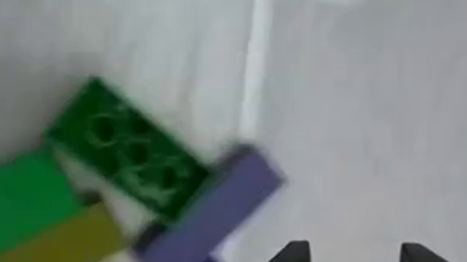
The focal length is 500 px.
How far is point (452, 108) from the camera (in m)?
0.29
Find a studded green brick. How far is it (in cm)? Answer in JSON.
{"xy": [123, 147], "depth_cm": 20.3}
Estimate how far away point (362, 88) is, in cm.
26.7
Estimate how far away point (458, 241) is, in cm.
31.2
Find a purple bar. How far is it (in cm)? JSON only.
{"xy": [210, 215], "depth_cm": 22.8}
